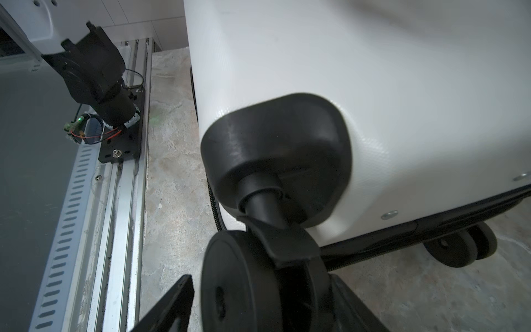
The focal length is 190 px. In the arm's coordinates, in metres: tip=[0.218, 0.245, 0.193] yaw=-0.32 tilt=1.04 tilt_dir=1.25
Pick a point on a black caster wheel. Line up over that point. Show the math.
Black caster wheel: pixel (454, 249)
Where the gripper would land: (258, 295)
Error right in the image ≈ 0.249 m
Error up in the image ≈ 0.049 m
Image right, in the arm's axes = (cos(yaw), sin(yaw)) = (cos(-0.32), sin(-0.32)) = (0.949, -0.315)
Image up, in the arm's axes = (-sin(yaw), cos(yaw)) = (0.315, 0.949)
Move = error right × image right + error up × image up = 0.249 × (0.949, -0.315) + 0.049 × (0.315, 0.949) = (0.252, -0.032) m
Target = tip + move = (0.218, 0.245) + (0.252, -0.032) = (0.470, 0.213) m
Length of the move = √(0.252² + (-0.032)²) = 0.254 m
Lined up before the move (within 0.02 m)? 0.254 ≥ 0.02, so no
